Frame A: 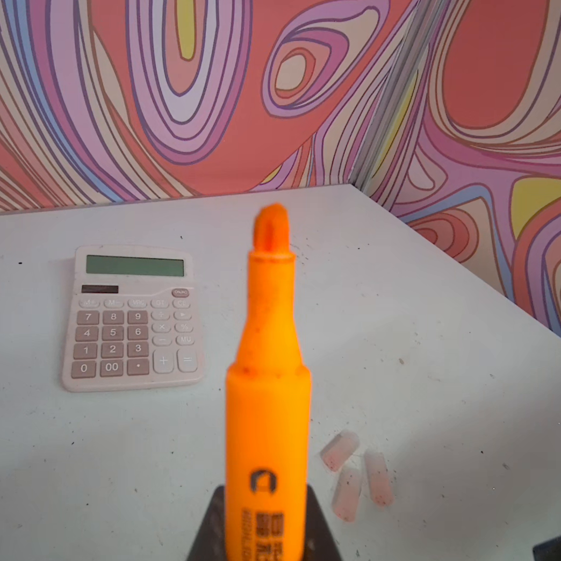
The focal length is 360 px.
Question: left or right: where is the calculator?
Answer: Left

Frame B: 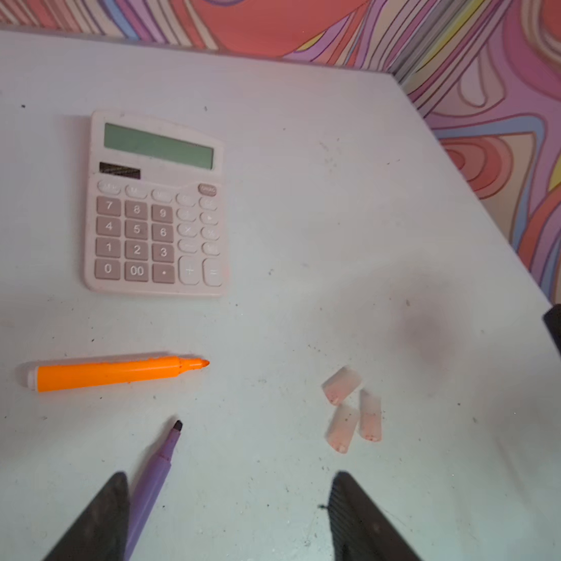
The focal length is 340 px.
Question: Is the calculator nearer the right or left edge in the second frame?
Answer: Left

